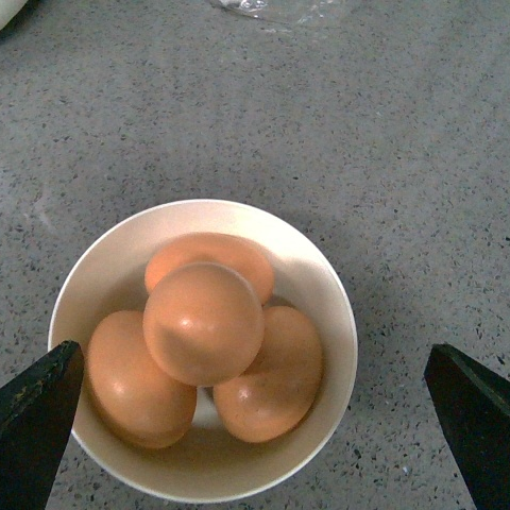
**How far is the bowl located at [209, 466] in front of your fingers, counting only the gripper's forward direction in millimeters? Format: JSON**
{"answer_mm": 21}

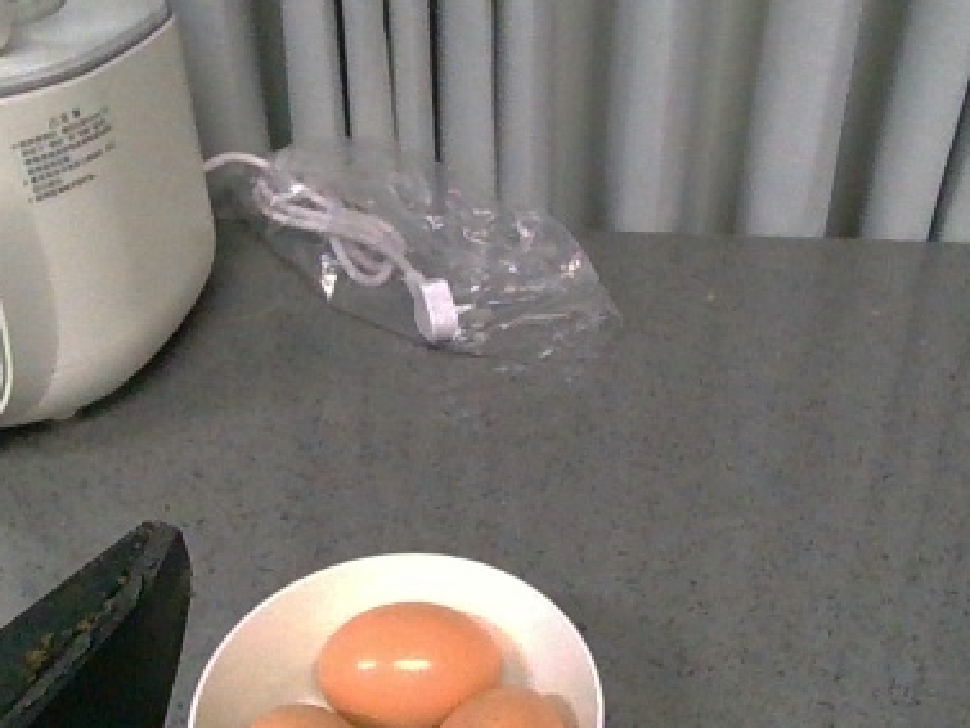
**How far is the bowl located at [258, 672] in front of your fingers, counting only the gripper's forward direction in millimeters? Format: JSON**
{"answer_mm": 146}

